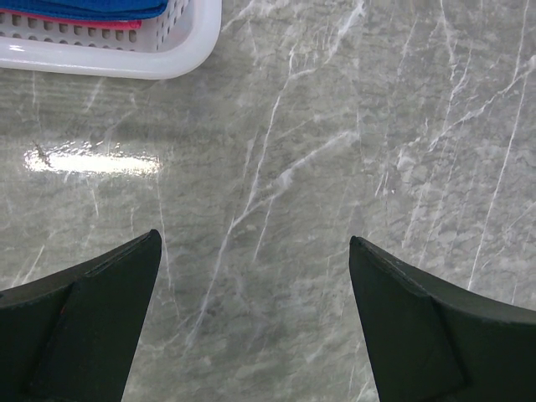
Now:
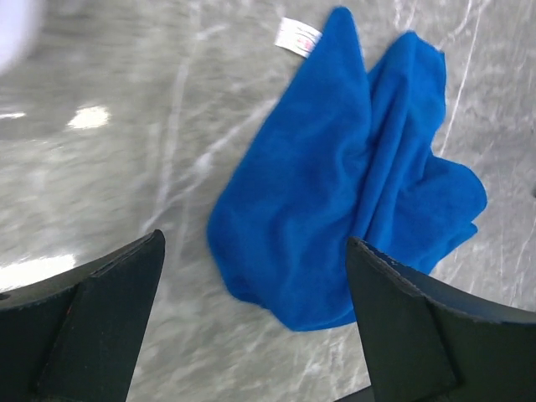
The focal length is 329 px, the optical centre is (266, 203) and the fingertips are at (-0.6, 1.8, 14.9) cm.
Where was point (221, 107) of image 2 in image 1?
[304, 132]
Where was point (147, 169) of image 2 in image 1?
[240, 176]
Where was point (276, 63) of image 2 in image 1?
[350, 102]
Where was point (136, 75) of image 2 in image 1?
[240, 101]
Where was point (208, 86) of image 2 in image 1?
[294, 115]
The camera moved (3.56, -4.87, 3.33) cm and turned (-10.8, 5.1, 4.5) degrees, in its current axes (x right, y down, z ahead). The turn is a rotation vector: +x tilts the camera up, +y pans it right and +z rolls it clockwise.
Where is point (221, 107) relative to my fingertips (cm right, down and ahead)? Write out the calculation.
Same point in image 1: (304, 132)
Lens distortion: small
Without the rotation = (304, 132) rotated by (10.8, -5.1, -4.5) degrees = (267, 62)
Disparity in x = 267 - 221 = 46 px
Pixels from centre = 267 - 266 = 1 px
Depth = (focal length × move right - pixels from centre × move ahead) / disparity = (329 × 3.56 - 1 × 3.33) / 46 = (1171.24 - 3.33) / 46 = 1167.91 / 46 = 25.4 cm
Right of the camera = (x - centre x) × depth / focal length = (221 - 266) × 25.4 / 329 = -3.5 cm
Down from the camera = (y - centre y) × depth / focal length = (107 - 203) × 25.4 / 329 = -7.4 cm
Offset = (right, down, depth) - fingertips = (-3.5, -7.4, 25.4) - (-0.6, 1.8, 14.9) = (-2.9, -9.2, 10.5) cm
Between the fingers? no
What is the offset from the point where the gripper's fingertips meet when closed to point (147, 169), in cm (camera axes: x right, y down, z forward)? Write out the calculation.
Same point in image 1: (240, 176)
Lens distortion: small
Without the rotation = (240, 176) rotated by (10.8, -5.1, -4.5) degrees = (204, 115)
Disparity in x = 204 - 147 = 57 px
Pixels from centre = 204 - 266 = -62 px
Depth = (focal length × move right - pixels from centre × move ahead) / disparity = (329 × 3.56 - (-62) × 3.33) / 57 = (1171.24 - (-206.46)) / 57 = 1377.7 / 57 = 24.2 cm
Right of the camera = (x - centre x) × depth / focal length = (147 - 266) × 24.2 / 329 = -8.8 cm
Down from the camera = (y - centre y) × depth / focal length = (169 - 203) × 24.2 / 329 = -2.5 cm
Offset = (right, down, depth) - fingertips = (-8.8, -2.5, 24.2) - (-0.6, 1.8, 14.9) = (-8.2, -4.3, 9.3) cm
Between the fingers? no
